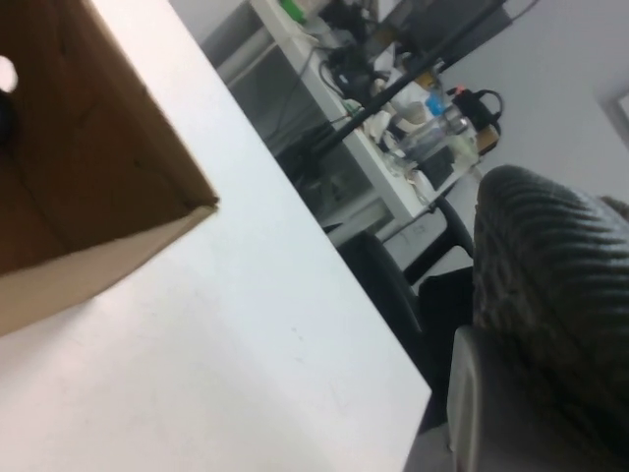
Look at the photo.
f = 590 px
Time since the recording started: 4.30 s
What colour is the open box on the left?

The open box is brown.

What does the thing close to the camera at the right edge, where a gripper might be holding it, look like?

A dark grey, ribbed, knit-like item

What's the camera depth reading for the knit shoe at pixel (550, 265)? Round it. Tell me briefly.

Somewhere near 8 centimetres.

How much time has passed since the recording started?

4.30 s

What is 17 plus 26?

17 plus 26 is 43.

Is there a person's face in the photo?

No, there isn't

